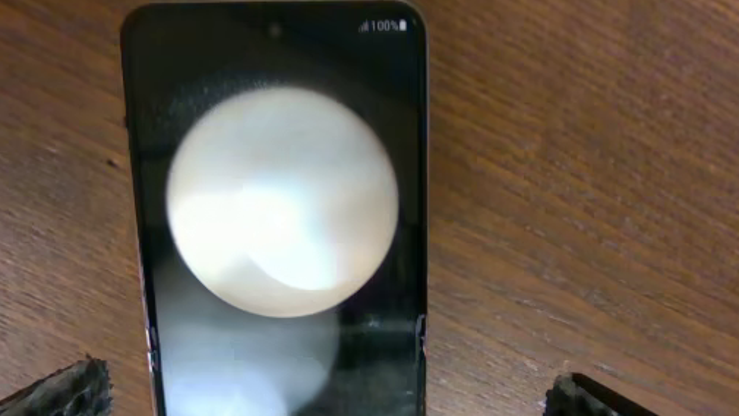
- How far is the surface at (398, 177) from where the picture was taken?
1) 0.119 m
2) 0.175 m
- 1
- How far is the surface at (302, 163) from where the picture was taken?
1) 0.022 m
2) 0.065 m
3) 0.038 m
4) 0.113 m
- 4
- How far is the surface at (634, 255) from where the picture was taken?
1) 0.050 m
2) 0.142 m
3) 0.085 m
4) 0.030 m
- 2
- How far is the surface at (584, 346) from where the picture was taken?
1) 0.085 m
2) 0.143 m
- 2
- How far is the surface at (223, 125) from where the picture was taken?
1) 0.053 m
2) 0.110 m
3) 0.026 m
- 2
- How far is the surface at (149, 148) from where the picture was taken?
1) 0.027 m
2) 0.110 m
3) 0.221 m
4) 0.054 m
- 2
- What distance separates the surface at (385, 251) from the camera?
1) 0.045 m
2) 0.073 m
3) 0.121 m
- 3
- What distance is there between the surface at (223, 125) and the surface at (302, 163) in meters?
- 0.020 m
